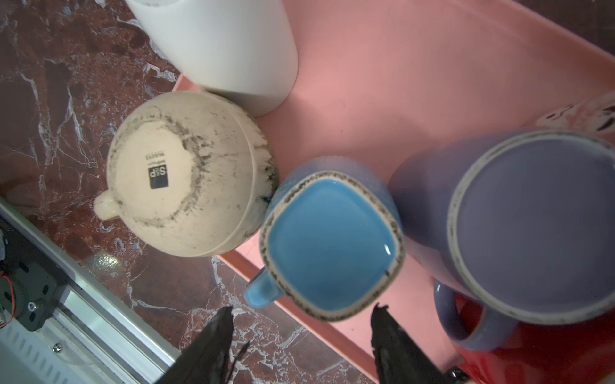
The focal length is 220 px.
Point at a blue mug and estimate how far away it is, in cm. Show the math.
Position in the image: (332, 235)
Endpoints: (264, 222), (403, 259)
Span in the image = sqrt((403 - 264)^2 + (259 - 222)^2) = 144 px
Physical span ≈ 5.4 cm
Distance = focal length * physical span / span in the image = 220 * 5.4 / 144 = 8.2 cm
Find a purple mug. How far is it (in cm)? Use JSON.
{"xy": [504, 200], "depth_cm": 8.9}
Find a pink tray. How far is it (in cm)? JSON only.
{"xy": [417, 74], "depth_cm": 17.0}
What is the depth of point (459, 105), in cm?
16.6
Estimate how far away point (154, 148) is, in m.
0.11
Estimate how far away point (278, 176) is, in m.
0.15
